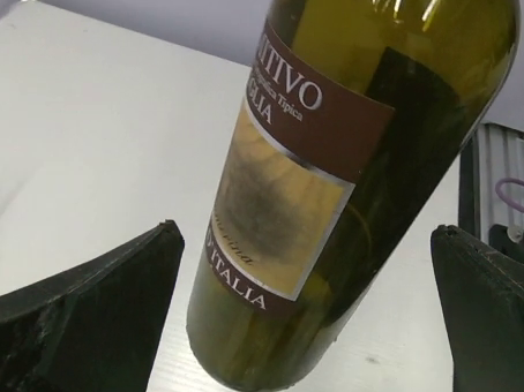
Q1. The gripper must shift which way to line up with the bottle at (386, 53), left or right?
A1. right

